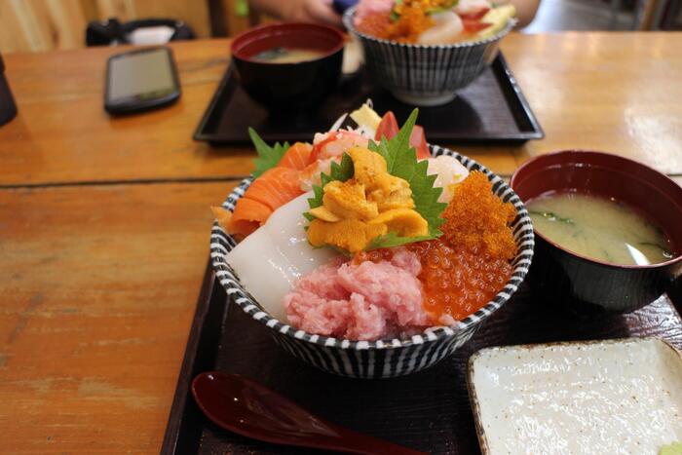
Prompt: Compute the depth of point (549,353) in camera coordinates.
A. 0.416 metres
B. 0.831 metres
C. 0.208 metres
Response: A

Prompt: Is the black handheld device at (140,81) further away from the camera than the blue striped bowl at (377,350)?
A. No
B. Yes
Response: B

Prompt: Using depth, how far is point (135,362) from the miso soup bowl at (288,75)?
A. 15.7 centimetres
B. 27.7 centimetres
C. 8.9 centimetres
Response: B

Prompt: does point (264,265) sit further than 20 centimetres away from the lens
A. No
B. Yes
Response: B

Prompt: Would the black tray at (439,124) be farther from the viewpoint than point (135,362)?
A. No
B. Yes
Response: B

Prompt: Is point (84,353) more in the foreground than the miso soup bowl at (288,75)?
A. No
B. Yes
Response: B

